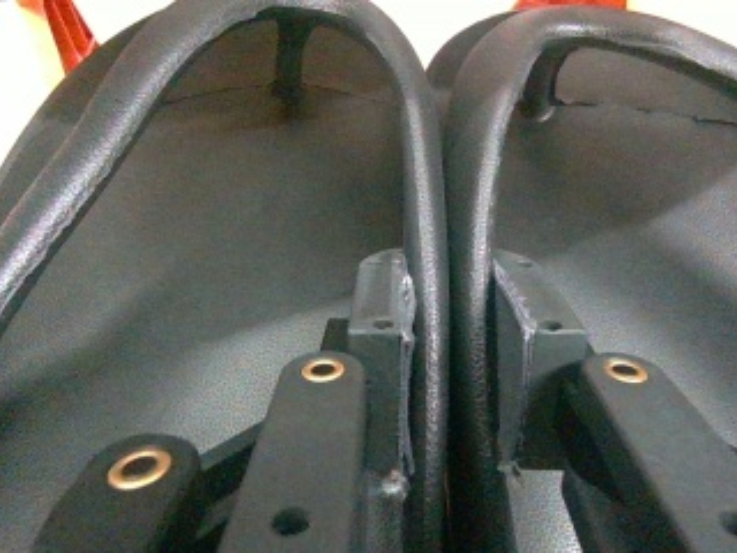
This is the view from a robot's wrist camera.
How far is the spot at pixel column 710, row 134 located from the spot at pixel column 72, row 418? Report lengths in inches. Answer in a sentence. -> Measured point to point, the spot at pixel column 710, row 134 and the spot at pixel column 72, row 418 are 8.8 inches apart.
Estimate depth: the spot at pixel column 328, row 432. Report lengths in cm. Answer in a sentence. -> The z-distance from the camera to the spot at pixel column 328, row 432 is 6.1 centimeters.
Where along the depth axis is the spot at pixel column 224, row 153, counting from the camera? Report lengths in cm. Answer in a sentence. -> In this image, the depth of the spot at pixel column 224, row 153 is roughly 18.3 centimeters.
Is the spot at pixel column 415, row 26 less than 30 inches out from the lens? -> Yes.
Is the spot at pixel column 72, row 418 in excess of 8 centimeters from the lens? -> Yes.
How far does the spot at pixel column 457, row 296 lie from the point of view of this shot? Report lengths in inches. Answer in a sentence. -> The depth of the spot at pixel column 457, row 296 is 3.8 inches.
